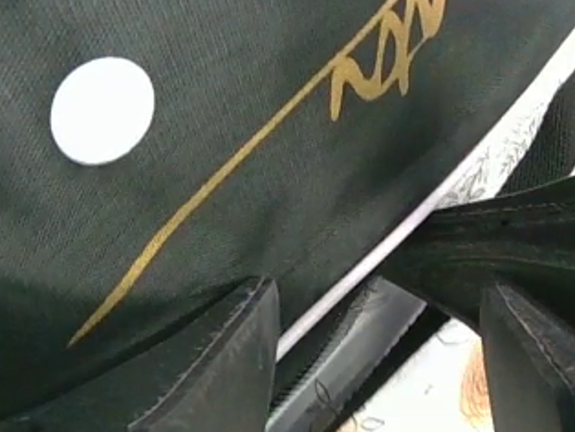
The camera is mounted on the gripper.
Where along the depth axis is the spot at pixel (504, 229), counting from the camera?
161 millimetres
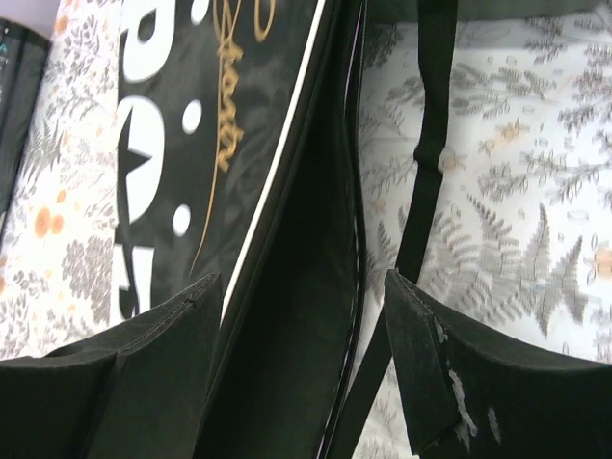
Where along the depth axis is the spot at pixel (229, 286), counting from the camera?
184 millimetres
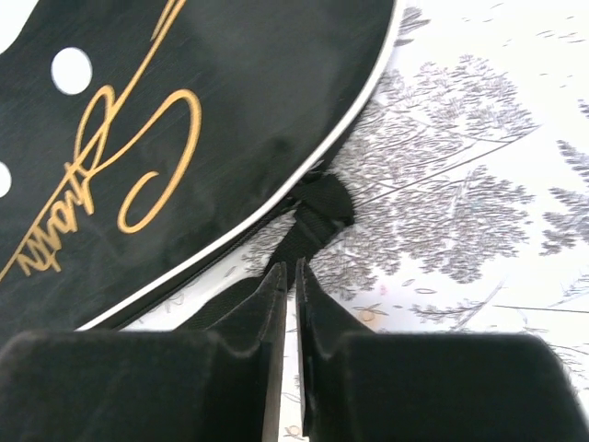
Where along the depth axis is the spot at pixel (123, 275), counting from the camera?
178 millimetres
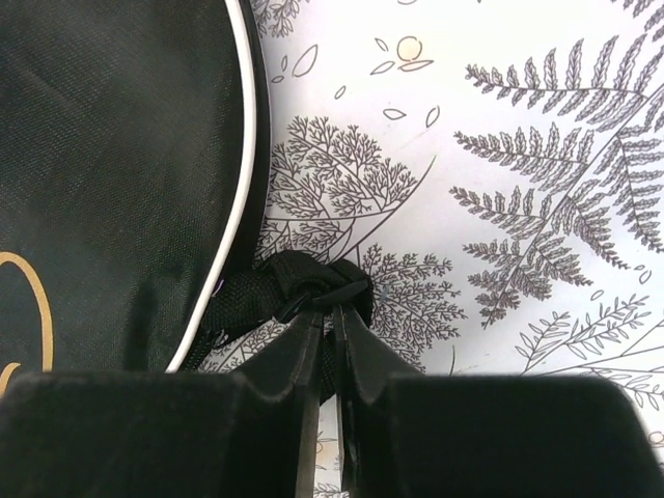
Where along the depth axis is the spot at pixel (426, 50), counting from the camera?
124 millimetres
